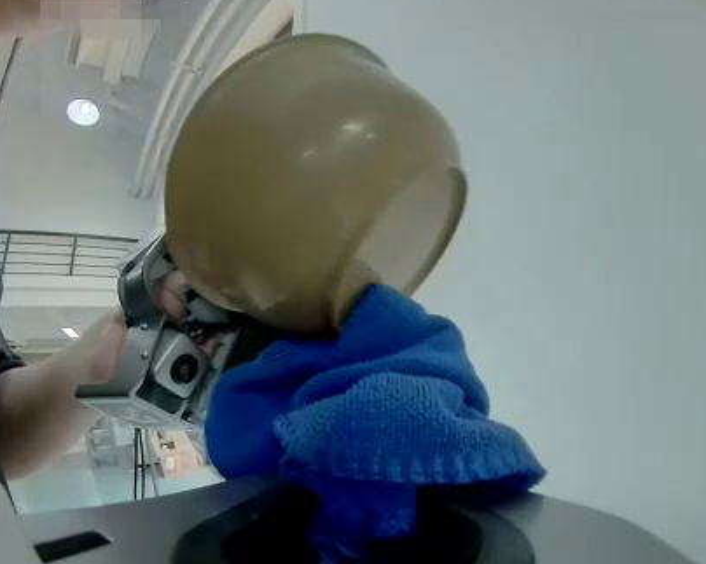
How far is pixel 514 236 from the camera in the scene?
49.0 cm

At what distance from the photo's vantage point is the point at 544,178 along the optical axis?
18.06 inches

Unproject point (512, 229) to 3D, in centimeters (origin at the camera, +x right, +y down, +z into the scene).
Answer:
(32.2, -11.6, 49.3)

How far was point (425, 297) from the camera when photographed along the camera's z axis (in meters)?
0.61

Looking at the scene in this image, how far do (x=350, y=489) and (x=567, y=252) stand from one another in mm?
546

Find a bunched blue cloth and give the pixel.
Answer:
(360,411)

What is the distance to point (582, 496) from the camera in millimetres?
292

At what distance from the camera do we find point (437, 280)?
1.943ft

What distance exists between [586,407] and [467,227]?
435 mm

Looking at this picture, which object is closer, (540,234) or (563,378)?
(563,378)

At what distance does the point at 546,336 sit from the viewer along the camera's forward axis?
41.9 centimetres

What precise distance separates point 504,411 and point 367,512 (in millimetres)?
515

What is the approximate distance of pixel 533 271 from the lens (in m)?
0.46

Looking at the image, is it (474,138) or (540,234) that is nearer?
(540,234)

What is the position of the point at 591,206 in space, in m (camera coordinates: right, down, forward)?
(0.438, -0.161, 0.393)

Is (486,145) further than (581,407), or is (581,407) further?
(486,145)

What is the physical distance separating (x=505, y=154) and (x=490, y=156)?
3.5 centimetres

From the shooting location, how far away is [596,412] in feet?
1.07
